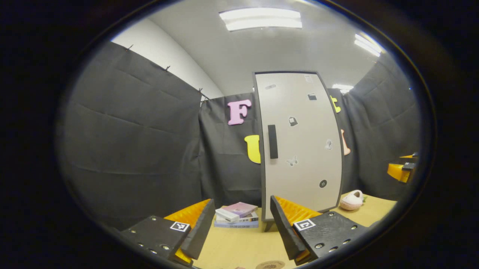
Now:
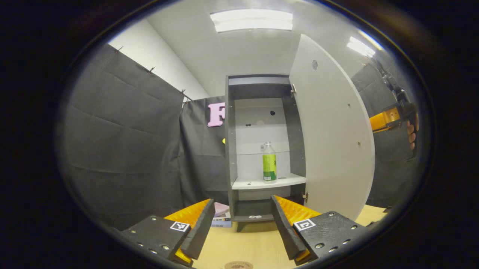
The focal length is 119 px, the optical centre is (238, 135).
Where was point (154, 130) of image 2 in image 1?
[174, 129]
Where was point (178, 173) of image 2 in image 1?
[198, 173]
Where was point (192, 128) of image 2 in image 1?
[212, 127]
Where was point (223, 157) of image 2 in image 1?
[245, 156]
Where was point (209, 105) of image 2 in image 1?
[229, 103]
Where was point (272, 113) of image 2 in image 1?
hidden
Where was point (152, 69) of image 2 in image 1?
[167, 68]
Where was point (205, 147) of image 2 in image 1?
[227, 146]
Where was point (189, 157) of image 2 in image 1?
[210, 156]
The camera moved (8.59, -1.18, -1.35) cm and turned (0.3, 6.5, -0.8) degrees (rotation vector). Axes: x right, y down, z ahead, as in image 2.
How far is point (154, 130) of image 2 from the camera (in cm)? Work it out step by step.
Match in image 1: (174, 129)
Lens distortion: too large to triangulate
Depth: about 85.9 cm
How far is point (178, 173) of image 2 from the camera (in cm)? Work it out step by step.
Match in image 1: (198, 173)
Lens distortion: too large to triangulate
Depth: about 102.0 cm
